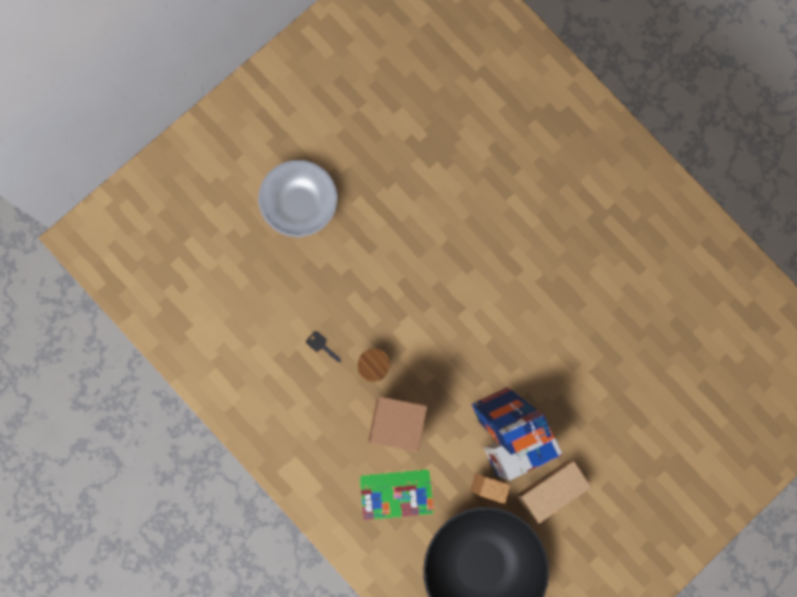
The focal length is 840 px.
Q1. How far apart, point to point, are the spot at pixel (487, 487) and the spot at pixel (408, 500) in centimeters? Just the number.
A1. 12

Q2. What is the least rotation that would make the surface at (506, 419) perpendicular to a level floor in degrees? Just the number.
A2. 19

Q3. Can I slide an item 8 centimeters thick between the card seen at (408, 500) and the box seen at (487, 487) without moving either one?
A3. No.

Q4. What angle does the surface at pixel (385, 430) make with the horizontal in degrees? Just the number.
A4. 0

